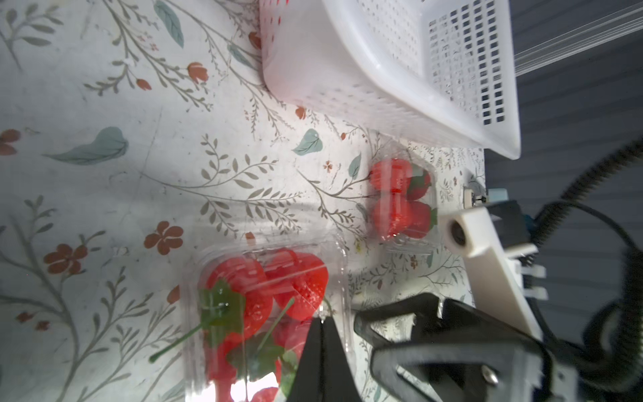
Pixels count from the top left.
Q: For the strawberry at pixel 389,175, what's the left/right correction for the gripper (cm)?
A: Estimate: 6.6 cm to the right.
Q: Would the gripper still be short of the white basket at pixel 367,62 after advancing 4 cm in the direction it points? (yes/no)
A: no
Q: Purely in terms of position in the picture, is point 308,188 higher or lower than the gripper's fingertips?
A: In the picture, point 308,188 appears higher than the gripper's fingertips.
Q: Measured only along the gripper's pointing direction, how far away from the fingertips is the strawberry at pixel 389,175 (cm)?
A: Roughly 14.3 cm.
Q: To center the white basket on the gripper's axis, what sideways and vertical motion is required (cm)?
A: Go 1.6 cm to the right and 9.3 cm up.
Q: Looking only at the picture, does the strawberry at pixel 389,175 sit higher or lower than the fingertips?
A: The strawberry at pixel 389,175 is higher in the picture.
